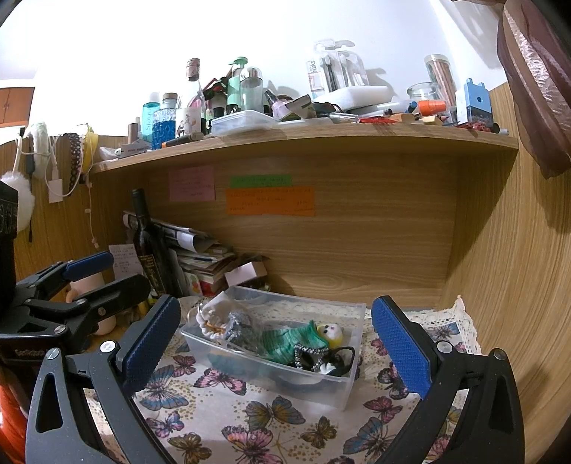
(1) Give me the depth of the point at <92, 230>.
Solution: Looks like 348 mm.
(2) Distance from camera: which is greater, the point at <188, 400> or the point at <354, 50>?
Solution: The point at <354, 50> is further away.
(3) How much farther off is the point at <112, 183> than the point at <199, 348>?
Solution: Something like 108 mm.
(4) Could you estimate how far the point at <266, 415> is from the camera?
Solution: I'd estimate 222 mm.
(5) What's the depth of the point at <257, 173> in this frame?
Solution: 468 mm or so.
